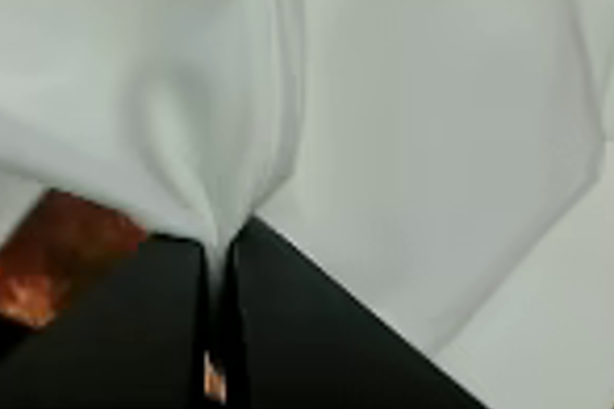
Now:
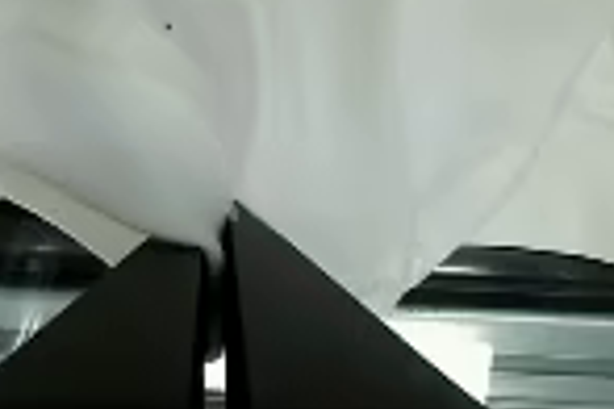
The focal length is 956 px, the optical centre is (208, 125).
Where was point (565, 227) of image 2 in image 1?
out of view
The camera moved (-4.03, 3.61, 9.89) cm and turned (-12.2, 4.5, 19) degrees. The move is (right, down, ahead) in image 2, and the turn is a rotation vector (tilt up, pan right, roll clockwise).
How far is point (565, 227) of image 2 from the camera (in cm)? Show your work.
Same point in image 1: out of view, so can't triangulate
Depth by eye ≈ 30.3 cm
